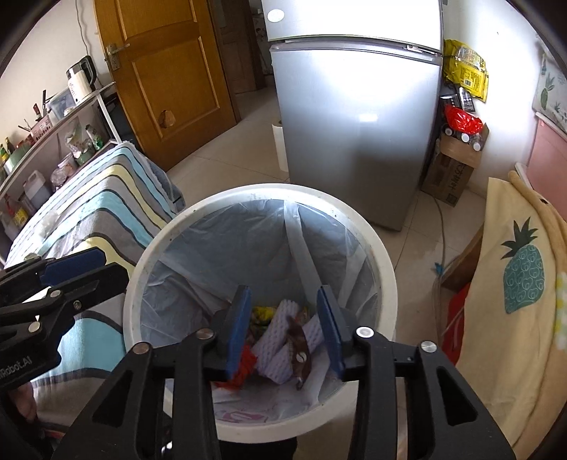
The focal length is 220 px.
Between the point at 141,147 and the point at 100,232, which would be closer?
the point at 100,232

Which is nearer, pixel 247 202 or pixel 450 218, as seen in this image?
pixel 247 202

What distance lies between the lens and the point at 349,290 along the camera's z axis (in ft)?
0.713

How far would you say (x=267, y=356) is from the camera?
25.3 cm

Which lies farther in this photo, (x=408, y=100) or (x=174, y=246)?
(x=408, y=100)

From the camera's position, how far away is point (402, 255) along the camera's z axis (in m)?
0.671

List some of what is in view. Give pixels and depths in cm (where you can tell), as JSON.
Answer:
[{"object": "cardboard box", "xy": [450, 173], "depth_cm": 67.7}, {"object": "yellow wrapper", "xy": [264, 313], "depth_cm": 30.8}, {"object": "brown scrap", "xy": [299, 345], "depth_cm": 24.6}, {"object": "white round trash bin", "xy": [385, 262], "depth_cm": 15.4}, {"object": "pineapple-print yellow cloth", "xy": [521, 283]}, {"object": "wooden door", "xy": [160, 71], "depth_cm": 86.3}]

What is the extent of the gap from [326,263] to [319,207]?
0.072 m

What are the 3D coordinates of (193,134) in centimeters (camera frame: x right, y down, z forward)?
(-61.7, -72.2, 130.1)

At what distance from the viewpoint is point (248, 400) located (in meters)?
0.171

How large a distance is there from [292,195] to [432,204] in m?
0.867

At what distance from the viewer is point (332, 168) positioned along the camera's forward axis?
68.5 cm

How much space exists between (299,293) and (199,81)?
1.520 meters

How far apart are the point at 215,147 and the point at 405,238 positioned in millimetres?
1284

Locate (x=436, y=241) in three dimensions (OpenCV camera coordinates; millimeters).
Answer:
(581, 13, 678)

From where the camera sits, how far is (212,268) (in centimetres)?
26.6

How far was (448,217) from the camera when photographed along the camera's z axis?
73.6cm

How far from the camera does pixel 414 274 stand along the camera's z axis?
0.619 meters
